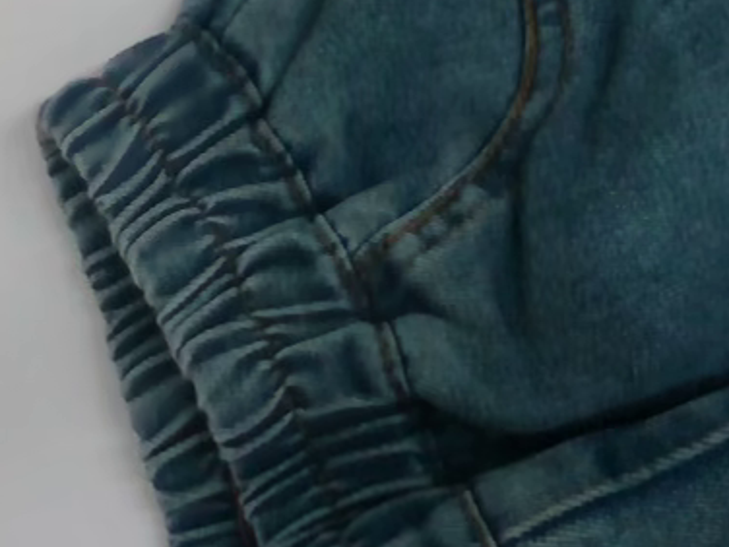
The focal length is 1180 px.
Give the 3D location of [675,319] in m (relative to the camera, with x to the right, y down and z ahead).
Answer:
(0.064, 0.010, 0.250)

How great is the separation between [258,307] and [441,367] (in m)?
0.040

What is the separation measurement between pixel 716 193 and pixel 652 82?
2.8 cm

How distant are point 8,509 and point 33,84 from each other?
99mm

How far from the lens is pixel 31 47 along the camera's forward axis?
0.918 ft

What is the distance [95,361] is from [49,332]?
13 mm

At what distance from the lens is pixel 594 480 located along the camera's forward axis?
0.767 feet

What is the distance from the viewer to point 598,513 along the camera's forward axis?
23.1 cm

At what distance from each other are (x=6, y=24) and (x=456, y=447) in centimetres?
14.7

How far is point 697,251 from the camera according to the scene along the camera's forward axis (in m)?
0.254

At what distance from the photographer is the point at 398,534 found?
0.767 feet

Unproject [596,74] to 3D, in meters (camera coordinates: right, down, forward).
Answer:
(0.051, -0.044, 0.265)

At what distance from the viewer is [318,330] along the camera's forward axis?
24.8 cm

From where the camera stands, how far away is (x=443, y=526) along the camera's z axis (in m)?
0.233

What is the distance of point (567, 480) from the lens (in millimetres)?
234

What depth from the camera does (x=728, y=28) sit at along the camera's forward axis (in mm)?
266

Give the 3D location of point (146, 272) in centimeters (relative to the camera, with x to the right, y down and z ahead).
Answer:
(-4.7, 0.0, 25.3)

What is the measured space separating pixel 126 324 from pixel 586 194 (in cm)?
10.5
